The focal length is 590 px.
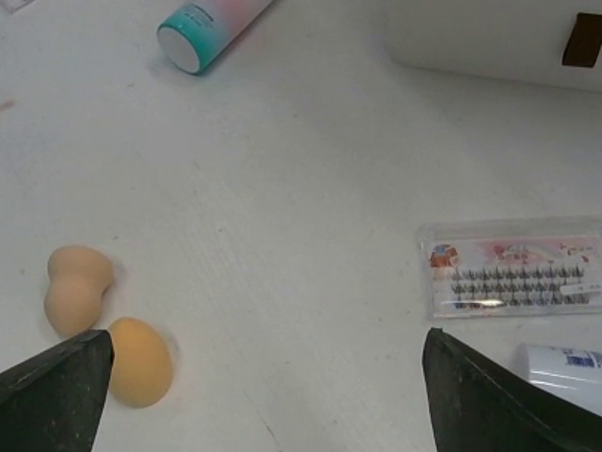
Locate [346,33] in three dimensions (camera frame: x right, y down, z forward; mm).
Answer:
(37, -156, 494)

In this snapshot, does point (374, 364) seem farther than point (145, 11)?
No

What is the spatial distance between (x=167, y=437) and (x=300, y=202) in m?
0.176

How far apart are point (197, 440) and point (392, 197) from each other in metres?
0.202

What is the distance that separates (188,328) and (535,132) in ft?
0.912

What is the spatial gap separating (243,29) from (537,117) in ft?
0.784

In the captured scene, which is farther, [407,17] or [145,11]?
[145,11]

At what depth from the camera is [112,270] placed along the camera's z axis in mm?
366

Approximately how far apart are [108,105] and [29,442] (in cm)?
40.4

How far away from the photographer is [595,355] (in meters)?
0.292

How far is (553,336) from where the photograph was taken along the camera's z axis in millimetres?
339

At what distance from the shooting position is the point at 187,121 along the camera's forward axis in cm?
45.3

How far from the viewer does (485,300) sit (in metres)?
0.354

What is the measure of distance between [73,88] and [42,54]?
0.185ft

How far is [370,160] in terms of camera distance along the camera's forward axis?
42.0 cm

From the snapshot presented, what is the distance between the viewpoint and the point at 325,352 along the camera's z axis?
34.3 centimetres

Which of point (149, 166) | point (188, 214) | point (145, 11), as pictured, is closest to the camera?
point (188, 214)

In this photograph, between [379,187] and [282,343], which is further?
[379,187]

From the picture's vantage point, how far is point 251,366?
0.341 metres

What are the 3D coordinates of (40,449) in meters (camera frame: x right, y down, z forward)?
(-0.049, 0.042, 0.105)

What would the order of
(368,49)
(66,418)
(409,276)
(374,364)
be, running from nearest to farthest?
(66,418) < (374,364) < (409,276) < (368,49)

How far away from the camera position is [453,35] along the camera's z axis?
43.4 centimetres

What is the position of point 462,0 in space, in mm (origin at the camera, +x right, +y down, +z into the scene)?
(109, -151, 410)
